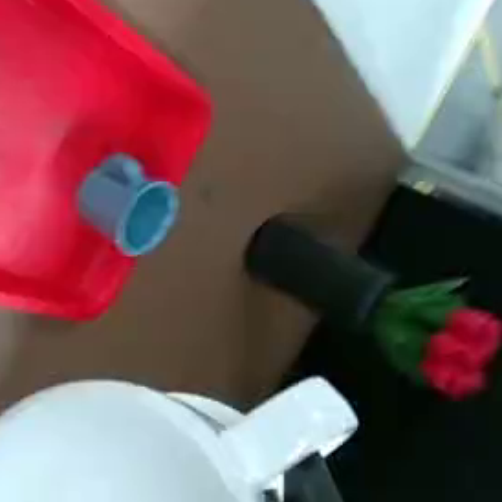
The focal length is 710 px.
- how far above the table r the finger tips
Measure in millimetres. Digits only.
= 372
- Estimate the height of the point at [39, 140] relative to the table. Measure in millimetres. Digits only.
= 0
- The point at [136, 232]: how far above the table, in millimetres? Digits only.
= 62
